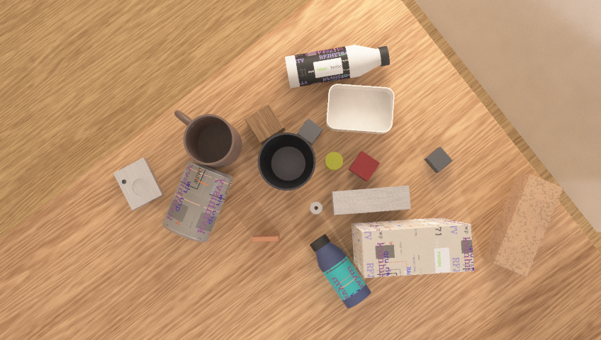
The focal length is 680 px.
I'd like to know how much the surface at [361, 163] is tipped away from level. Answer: Approximately 0 deg
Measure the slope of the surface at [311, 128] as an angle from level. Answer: Approximately 0 deg
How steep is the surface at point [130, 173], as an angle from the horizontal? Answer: Approximately 0 deg
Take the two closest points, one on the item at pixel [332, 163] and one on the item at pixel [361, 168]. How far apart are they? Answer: Approximately 1.3 centimetres
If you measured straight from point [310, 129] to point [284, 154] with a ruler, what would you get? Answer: Approximately 5.9 centimetres
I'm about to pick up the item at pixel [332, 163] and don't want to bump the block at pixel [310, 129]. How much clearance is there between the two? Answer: Approximately 2.9 centimetres
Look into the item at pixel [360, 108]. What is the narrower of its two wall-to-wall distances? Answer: Approximately 6.6 centimetres
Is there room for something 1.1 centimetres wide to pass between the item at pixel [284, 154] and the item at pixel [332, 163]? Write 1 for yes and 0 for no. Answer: 1
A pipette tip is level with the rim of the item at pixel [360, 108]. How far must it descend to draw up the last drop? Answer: Approximately 3.5 centimetres
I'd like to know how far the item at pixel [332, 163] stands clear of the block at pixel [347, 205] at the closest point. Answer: Approximately 3.3 centimetres
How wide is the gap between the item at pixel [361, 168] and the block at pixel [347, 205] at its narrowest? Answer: Approximately 1.1 centimetres
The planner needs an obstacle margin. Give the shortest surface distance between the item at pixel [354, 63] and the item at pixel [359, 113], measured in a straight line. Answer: Approximately 0.7 centimetres
